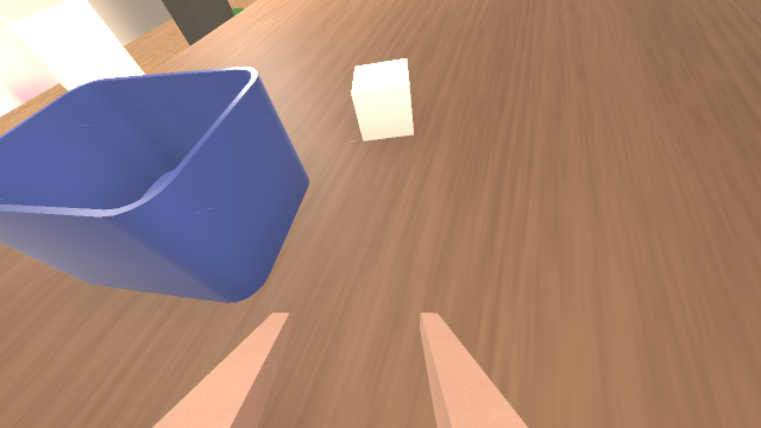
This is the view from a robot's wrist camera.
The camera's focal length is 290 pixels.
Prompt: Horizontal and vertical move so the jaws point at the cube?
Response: right by 1.3 centimeters / up by 8.3 centimeters

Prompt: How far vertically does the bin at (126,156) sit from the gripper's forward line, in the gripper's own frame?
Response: up by 4.2 centimeters

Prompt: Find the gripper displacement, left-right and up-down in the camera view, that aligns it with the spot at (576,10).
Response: right by 23.3 centimeters / up by 18.4 centimeters

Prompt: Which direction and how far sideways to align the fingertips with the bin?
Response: left by 18.6 centimeters

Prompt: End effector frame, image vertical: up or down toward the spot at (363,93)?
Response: up

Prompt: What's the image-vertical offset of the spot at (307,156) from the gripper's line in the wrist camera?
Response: up by 4.0 centimeters

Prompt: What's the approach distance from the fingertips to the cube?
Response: 13.8 centimeters

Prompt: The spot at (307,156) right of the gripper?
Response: no

